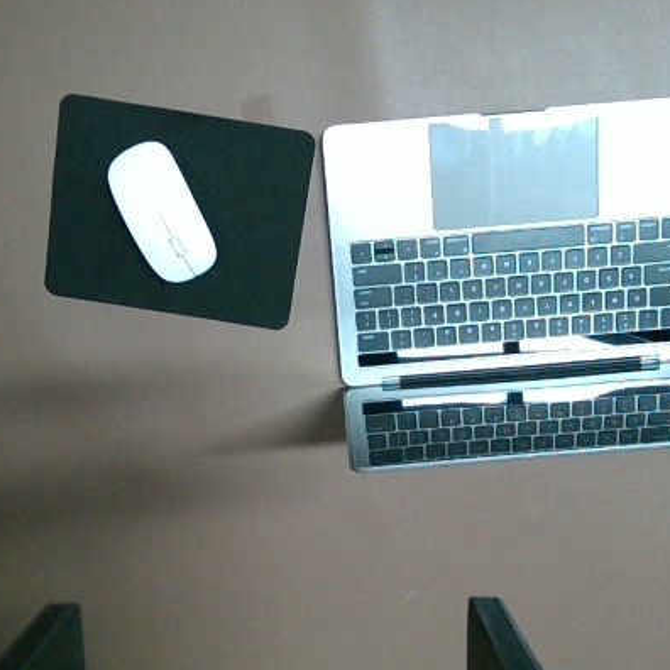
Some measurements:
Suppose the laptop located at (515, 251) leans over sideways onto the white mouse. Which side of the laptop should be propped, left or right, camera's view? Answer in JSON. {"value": "left"}
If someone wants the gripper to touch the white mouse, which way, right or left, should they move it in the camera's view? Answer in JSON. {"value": "left"}
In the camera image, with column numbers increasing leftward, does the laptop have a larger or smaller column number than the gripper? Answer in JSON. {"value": "smaller"}
